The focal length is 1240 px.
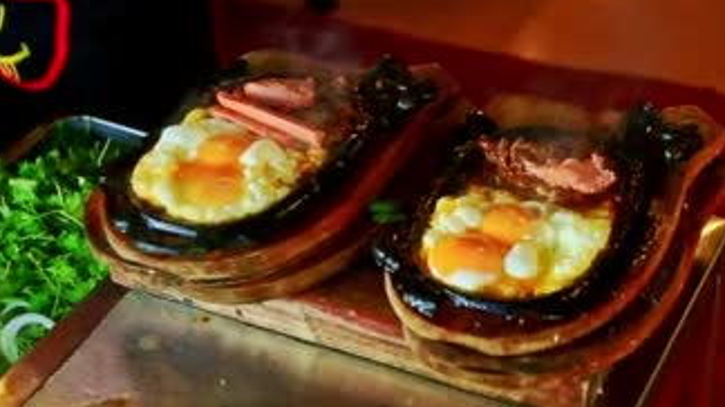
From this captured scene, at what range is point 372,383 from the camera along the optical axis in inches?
37.6

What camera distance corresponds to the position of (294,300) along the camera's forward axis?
0.96m

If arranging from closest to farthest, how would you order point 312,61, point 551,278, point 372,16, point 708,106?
point 551,278 → point 312,61 → point 708,106 → point 372,16

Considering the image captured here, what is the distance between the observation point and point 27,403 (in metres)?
0.97

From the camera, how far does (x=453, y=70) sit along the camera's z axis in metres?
2.87

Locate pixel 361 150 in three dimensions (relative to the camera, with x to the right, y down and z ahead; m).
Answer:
(0.00, -0.04, 1.00)

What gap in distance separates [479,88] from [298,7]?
2.19ft

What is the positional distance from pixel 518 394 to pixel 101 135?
0.64 meters

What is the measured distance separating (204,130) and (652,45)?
6.59 feet

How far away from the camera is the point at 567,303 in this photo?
33.3 inches

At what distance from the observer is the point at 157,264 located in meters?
0.95

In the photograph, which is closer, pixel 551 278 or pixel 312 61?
pixel 551 278

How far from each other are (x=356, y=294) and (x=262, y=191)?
0.11 metres

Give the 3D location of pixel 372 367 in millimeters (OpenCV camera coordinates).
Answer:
(8, 129, 968)

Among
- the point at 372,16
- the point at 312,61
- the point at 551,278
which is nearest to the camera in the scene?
the point at 551,278

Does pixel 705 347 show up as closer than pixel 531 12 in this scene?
Yes

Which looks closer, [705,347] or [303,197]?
[303,197]

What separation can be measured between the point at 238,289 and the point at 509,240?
21cm

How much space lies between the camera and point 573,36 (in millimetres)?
2913

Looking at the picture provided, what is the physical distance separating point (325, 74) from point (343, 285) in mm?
224

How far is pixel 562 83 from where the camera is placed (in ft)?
9.00

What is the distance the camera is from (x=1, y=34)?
1.51 m

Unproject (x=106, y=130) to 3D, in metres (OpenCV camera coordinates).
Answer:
(-0.27, -0.08, 1.35)
